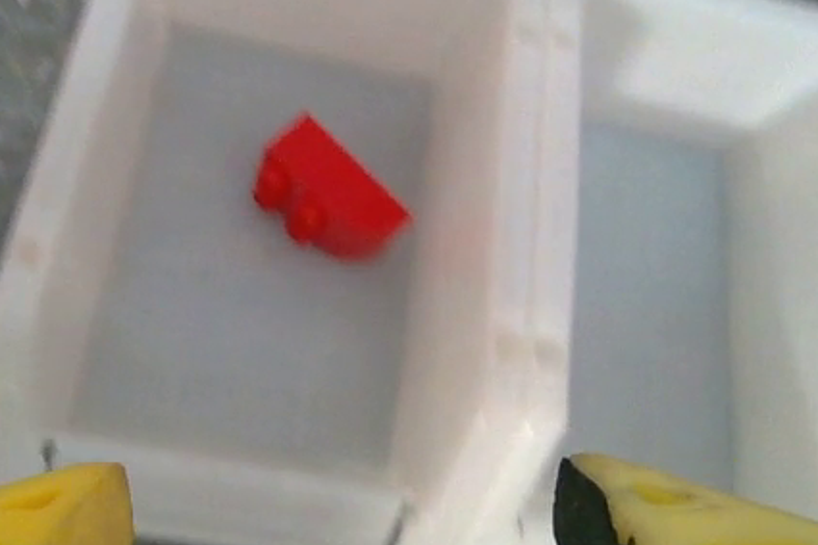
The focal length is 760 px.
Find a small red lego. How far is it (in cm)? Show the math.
Position in the image: (339, 210)
Edges: (269, 144), (376, 252)
Span in the image = sqrt((376 - 269)**2 + (252 - 144)**2) = 152 px
Real span ~ 4.9 cm
Distance from the camera = focal length * real span / span in the image = 760 * 4.9 / 152 = 24.5 cm
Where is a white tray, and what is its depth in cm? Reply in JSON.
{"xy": [297, 403], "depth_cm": 24.1}
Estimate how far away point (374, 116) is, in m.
0.278
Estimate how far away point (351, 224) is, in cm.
22.9
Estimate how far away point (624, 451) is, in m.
0.255
